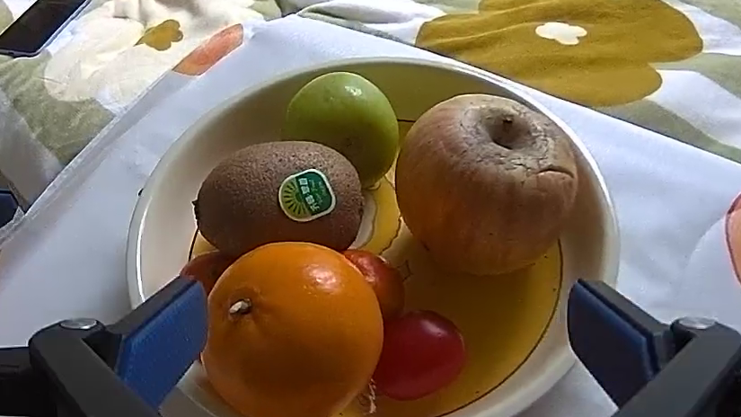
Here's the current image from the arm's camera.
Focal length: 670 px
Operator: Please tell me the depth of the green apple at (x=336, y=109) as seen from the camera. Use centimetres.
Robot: 28.7 cm.
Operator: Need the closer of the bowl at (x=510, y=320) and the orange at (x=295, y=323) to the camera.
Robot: The orange.
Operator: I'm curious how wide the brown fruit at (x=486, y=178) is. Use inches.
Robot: 2.7 in.
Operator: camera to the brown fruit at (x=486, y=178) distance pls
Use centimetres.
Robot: 23.5 cm.
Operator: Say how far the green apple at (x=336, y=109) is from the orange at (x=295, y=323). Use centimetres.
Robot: 11.5 cm.
